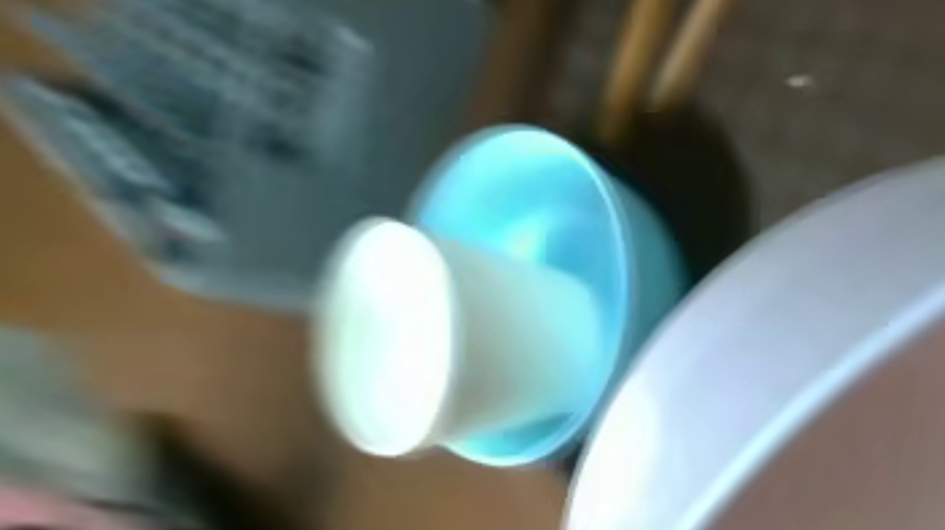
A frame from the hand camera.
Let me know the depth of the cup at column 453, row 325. 263mm
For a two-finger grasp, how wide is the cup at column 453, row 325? 94mm
